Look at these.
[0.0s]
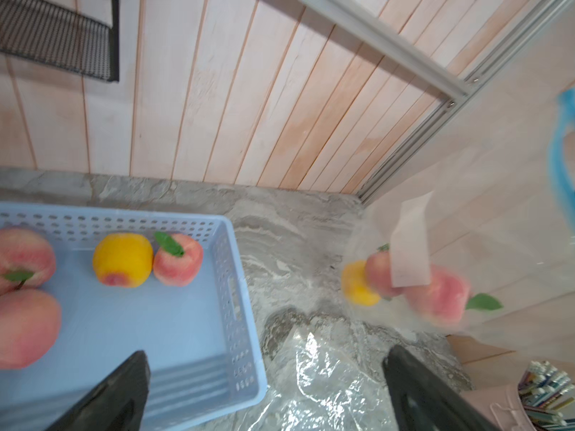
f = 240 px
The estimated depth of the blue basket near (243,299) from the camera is 13.0 inches.
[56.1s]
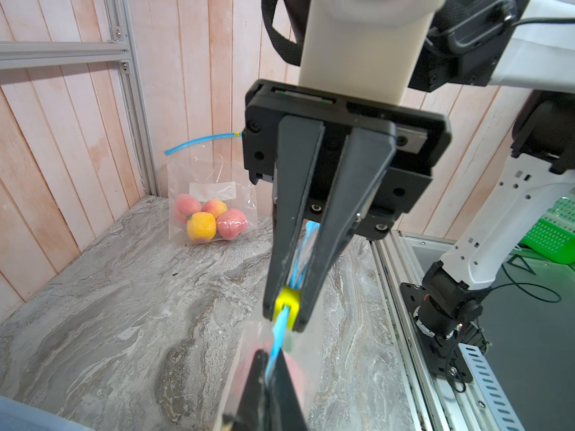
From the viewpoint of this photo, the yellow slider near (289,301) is 3.9 inches away.
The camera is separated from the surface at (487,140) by 24.8 inches.
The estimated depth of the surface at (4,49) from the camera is 12.4 inches.
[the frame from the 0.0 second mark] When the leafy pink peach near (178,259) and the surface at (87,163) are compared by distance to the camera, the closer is the leafy pink peach near (178,259).
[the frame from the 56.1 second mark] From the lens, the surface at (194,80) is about 23.2 inches away.
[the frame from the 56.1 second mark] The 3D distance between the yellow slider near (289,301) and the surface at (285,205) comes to 1.4 inches.
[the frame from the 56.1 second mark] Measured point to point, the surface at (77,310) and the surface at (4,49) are 15.8 inches apart.
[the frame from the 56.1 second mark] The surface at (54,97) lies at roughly 16.7 inches from the camera.
